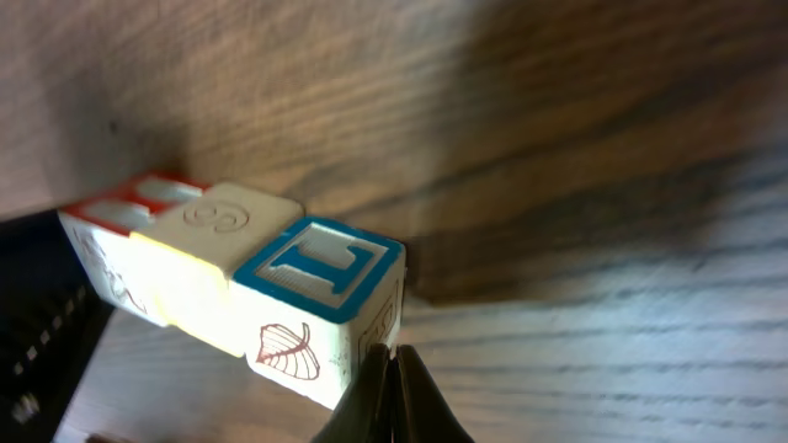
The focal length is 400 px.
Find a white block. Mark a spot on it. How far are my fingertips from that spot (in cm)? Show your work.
Where the fingertips would meet: pixel (389, 366), depth ≈ 9.5 cm
White block: pixel (315, 289), depth ≈ 8.3 cm
Ahead = object depth − fingertip depth = 8.3 − 9.5 = -1.2 cm
Right of the fingertips ≈ -1.5 cm
Down from the fingertips ≈ -2.0 cm
Total distance = √(ahead² + right² + down²) = √((-1.2)² + (-1.5)² + (-2.0)²) = 2.8 cm
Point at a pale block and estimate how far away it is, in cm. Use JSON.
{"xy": [100, 220], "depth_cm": 10.2}
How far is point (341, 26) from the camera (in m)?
0.079
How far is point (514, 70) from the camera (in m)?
0.069
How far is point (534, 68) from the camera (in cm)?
6.8
